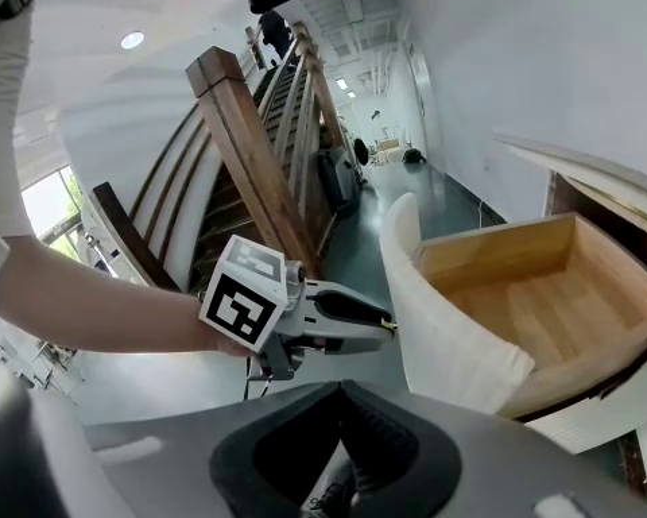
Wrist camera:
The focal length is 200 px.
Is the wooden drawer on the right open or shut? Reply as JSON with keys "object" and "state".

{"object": "drawer", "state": "open"}

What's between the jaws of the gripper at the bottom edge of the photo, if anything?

Nothing, it's empty.

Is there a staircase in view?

Yes, there's a staircase with wooden posts and railings in the background.

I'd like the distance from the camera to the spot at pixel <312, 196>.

5.6 ft

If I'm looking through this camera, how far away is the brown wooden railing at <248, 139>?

2.4 ft

